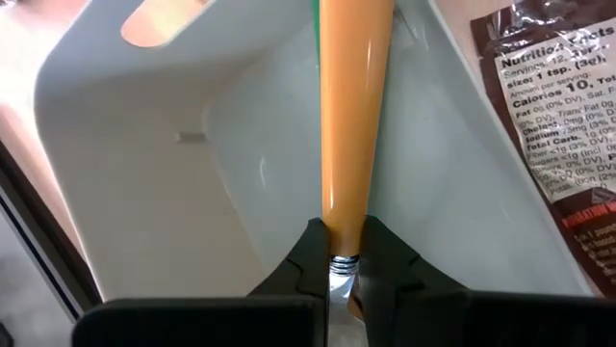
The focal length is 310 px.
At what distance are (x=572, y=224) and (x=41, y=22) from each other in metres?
0.345

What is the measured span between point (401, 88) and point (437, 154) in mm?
32

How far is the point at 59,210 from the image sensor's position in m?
0.251

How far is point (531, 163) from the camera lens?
0.115 m

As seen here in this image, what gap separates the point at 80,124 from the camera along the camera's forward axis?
129 millimetres

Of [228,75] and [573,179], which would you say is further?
[228,75]

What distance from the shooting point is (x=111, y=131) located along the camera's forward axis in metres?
0.138

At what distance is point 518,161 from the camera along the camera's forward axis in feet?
0.389

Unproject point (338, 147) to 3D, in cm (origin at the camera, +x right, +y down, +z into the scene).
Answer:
(0.7, -0.8, 8.4)

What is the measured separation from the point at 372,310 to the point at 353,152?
0.040 meters

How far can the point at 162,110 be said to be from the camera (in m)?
0.157

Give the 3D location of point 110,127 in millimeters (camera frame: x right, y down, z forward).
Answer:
(-89, -22, 137)

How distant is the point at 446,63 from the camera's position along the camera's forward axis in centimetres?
12.9

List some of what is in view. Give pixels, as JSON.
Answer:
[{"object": "white plastic bin", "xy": [144, 145]}]

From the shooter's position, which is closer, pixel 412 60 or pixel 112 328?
pixel 112 328

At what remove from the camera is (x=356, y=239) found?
0.092 metres

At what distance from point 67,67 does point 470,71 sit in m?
0.159

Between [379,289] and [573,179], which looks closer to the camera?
[379,289]
